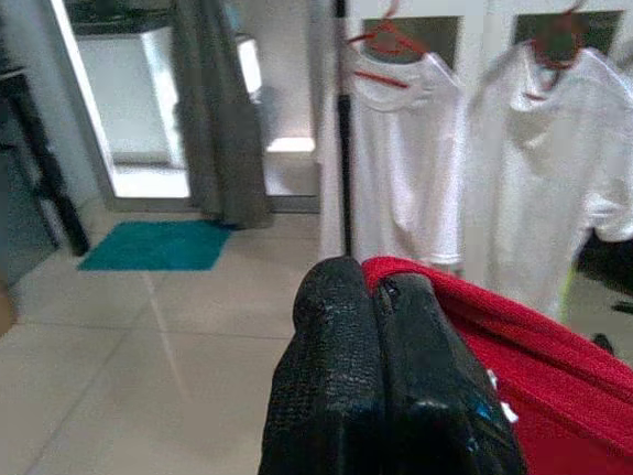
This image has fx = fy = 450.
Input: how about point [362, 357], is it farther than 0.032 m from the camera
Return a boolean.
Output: True
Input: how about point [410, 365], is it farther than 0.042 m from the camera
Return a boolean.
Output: True
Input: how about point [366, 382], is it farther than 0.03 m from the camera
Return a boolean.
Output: True
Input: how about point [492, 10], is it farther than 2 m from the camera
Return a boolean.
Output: False
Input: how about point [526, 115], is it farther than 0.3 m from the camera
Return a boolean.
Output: True
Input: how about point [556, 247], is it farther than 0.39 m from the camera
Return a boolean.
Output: True
